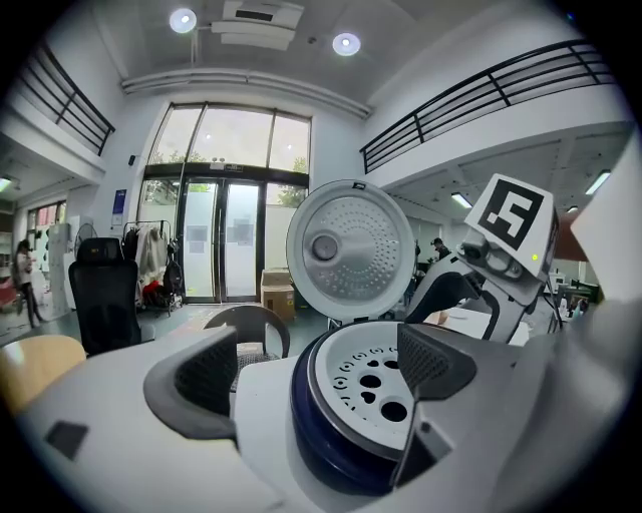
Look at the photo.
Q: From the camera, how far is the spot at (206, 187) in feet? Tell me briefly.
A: Depth: 10.9 ft.
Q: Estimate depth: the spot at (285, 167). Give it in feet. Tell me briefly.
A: The camera is 13.6 ft from the spot at (285, 167).
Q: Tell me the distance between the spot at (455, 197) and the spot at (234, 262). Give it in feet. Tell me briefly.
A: That's roughly 22.1 ft.
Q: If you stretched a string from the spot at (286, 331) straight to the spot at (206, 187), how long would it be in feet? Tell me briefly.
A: Roughly 13.8 ft.
